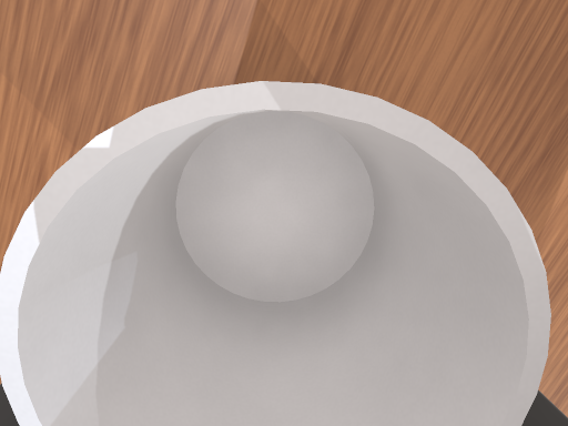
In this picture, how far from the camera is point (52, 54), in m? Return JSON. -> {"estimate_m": 0.114}
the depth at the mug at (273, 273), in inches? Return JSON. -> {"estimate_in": 5.2}
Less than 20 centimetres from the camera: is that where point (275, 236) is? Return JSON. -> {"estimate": true}
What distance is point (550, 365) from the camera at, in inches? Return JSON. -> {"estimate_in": 5.9}
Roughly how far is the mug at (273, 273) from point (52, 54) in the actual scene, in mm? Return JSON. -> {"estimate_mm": 102}
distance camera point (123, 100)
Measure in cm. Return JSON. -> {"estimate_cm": 11.8}
